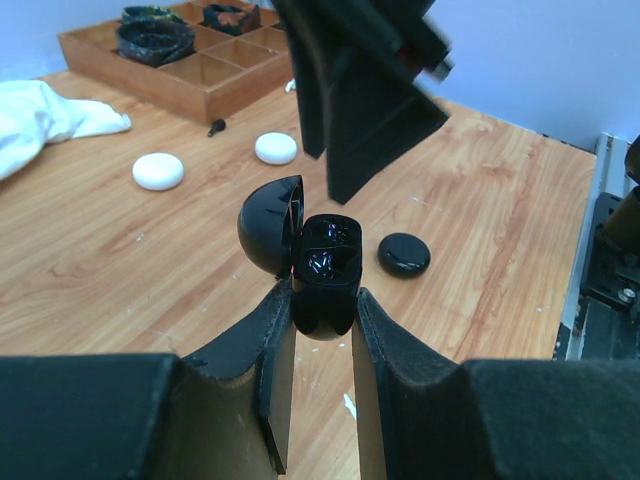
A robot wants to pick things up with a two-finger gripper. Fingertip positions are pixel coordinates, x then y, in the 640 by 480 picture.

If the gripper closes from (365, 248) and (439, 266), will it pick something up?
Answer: Yes

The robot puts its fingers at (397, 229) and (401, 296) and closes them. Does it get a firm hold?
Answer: Yes

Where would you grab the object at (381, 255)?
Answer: [[367, 247], [437, 274]]

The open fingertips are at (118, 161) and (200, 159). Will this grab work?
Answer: No

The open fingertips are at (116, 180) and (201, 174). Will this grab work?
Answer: Yes

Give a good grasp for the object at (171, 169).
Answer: [[123, 182], [194, 172]]

